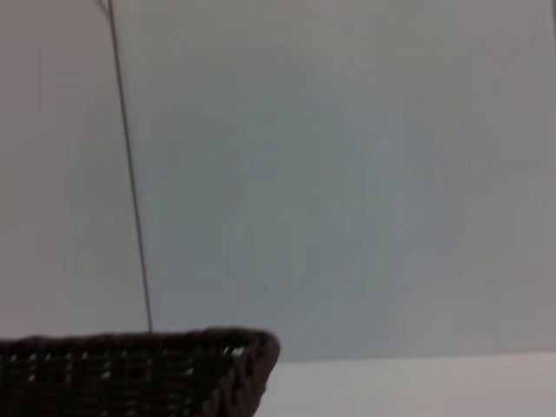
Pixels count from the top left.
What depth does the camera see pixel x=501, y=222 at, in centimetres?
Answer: 49 centimetres.
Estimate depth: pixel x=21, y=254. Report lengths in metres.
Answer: 0.52 metres.
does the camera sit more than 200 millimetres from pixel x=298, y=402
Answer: Yes.
